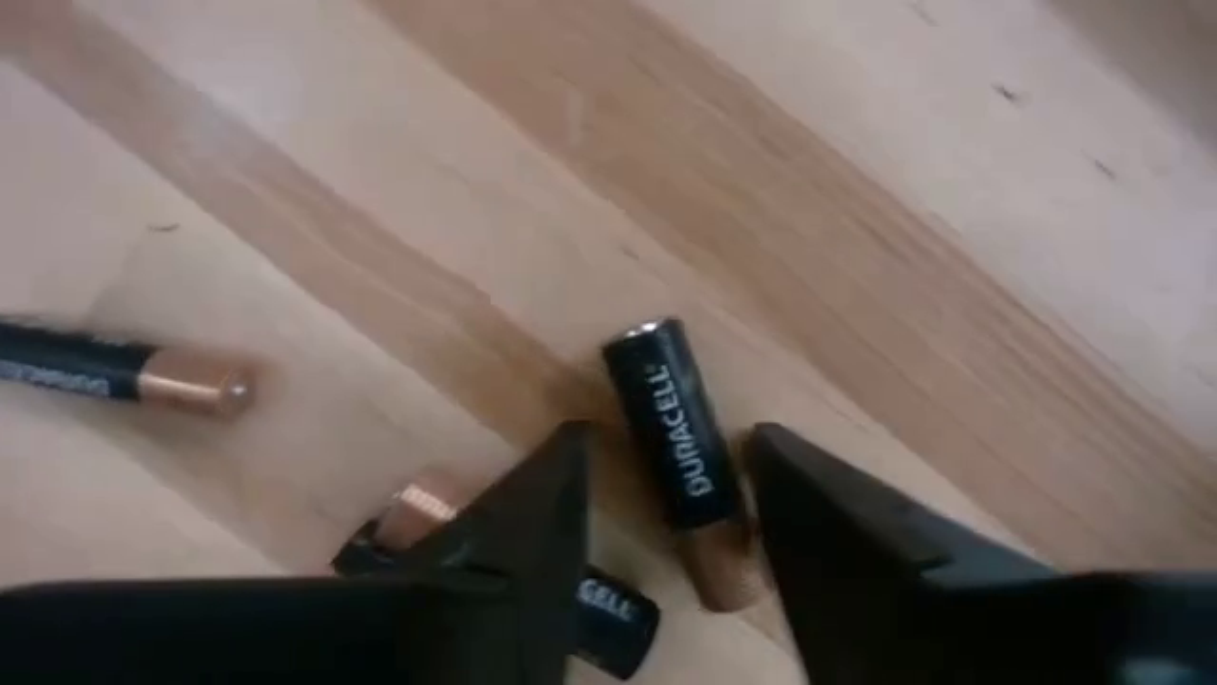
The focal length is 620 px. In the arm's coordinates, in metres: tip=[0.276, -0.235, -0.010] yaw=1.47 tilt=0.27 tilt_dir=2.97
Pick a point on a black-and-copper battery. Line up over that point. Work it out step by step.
Black-and-copper battery: pixel (679, 463)
Spot straight below the gripper: (680, 448)
Gap right in the picture: about -0.001 m
Gap up in the picture: about -0.001 m
Picture right, in the arm's axes = (cos(yaw), sin(yaw)) = (cos(1.47), sin(1.47)) = (0.101, 0.995)
Picture up, in the arm's axes = (-sin(yaw), cos(yaw)) = (-0.995, 0.101)
Move = gap right * picture right + gap up * picture up = -0.001 * (0.101, 0.995) + (-0.001) * (-0.995, 0.101) = (0.001, -0.001) m
Target = tip + move = (0.276, -0.235) + (0.001, -0.001) = (0.277, -0.236) m
Distance to move = sqrt(0.001^2 + (-0.001)^2) = 0.001 m
Already lined up (within 0.02 m)? 0.001 < 0.02, so yes
